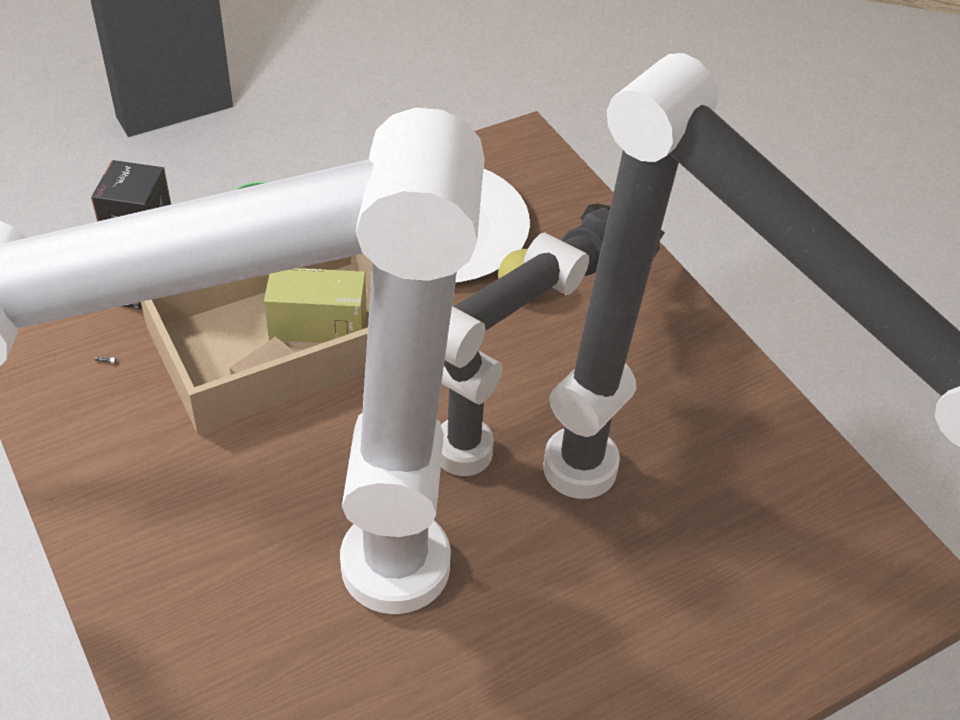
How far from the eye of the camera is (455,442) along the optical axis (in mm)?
1475

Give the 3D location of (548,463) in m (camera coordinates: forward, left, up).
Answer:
(1.478, -0.082, -0.124)

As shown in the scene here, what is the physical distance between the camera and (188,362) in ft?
5.24

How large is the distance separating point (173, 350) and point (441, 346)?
537mm

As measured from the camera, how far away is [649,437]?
1552 mm

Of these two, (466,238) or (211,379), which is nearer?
(466,238)

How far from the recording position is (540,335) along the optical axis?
65.34 inches

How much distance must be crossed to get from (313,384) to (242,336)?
13.7 cm

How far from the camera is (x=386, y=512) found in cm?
123.9

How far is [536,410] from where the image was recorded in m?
1.57

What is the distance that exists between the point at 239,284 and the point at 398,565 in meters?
0.51

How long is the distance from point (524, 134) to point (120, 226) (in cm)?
103.5

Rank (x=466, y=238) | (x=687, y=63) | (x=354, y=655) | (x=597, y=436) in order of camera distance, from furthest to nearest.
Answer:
(x=597, y=436)
(x=354, y=655)
(x=687, y=63)
(x=466, y=238)

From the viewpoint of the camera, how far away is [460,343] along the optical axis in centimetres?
127.1

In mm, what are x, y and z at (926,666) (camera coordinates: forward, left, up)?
(2375, -857, -589)

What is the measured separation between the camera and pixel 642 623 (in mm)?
1376

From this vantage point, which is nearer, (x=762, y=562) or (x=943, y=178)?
(x=762, y=562)
